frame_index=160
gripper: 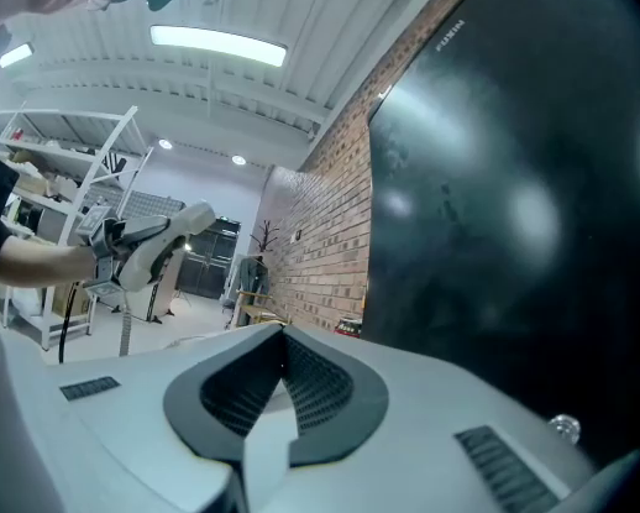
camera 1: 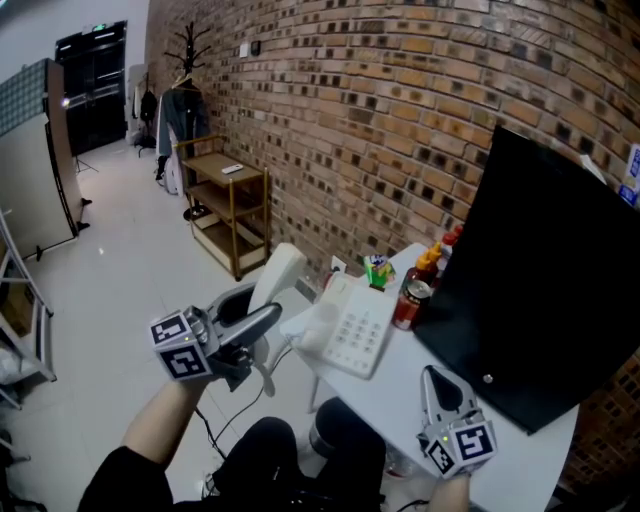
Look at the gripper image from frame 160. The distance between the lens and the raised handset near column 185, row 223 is 26 cm.
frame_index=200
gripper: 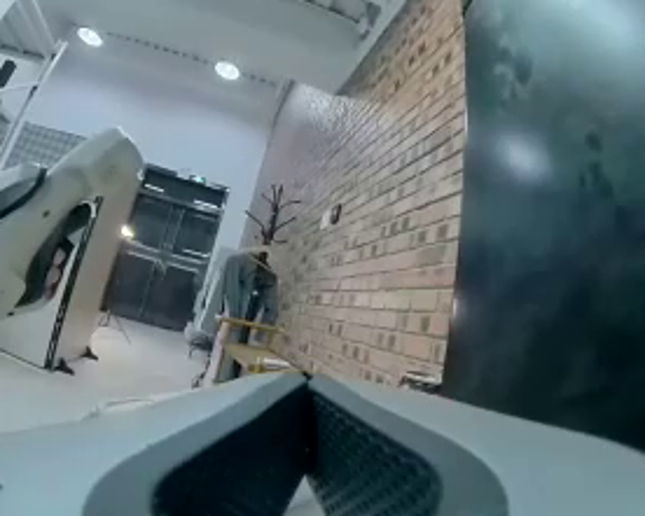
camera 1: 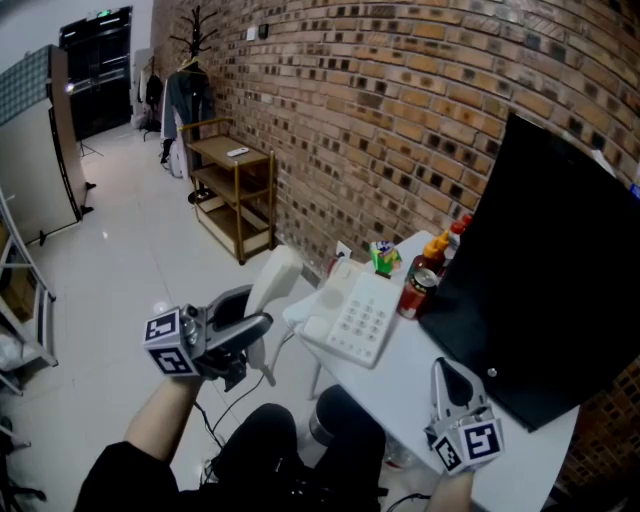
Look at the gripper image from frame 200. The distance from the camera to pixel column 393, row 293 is 106 cm.
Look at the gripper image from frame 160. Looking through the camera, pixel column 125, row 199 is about 113 cm away.
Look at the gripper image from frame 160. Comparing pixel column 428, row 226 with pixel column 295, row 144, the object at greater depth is pixel column 295, row 144.
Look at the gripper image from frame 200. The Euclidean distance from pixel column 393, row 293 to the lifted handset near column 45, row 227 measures 92 cm.
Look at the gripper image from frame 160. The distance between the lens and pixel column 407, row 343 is 16 cm.
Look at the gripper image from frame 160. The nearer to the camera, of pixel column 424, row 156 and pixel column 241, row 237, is pixel column 424, row 156.
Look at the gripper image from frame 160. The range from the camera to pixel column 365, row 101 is 105 cm.
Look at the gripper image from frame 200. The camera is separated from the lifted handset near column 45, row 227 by 26 cm.
